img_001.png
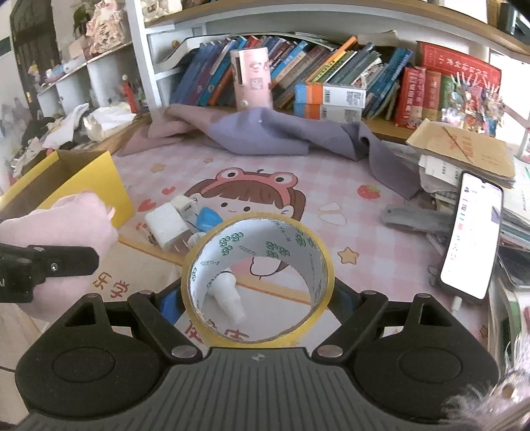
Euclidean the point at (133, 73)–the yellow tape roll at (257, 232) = 113.8 cm
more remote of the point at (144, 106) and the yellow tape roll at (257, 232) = The point at (144, 106)
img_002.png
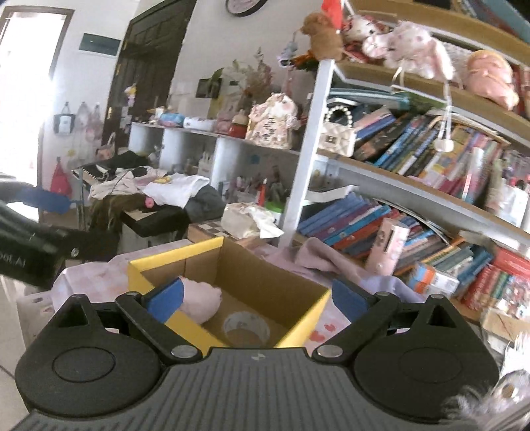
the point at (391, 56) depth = 50.9 cm
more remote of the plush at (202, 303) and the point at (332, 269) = The point at (332, 269)
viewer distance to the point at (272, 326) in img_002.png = 43.5 cm
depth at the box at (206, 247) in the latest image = 45.4 cm
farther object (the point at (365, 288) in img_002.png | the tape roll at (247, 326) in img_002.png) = The point at (365, 288) in img_002.png
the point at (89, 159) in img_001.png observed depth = 33.1 cm
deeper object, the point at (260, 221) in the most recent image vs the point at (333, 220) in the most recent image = The point at (333, 220) in the most recent image
